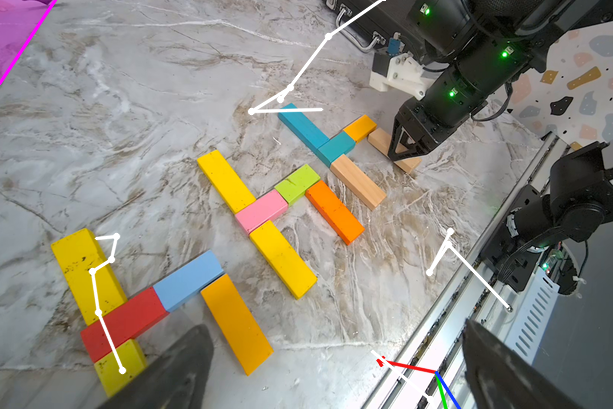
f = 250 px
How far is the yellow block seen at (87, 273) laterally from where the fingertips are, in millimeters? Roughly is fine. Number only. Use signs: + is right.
-239
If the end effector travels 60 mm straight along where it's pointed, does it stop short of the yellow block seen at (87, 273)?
Yes.
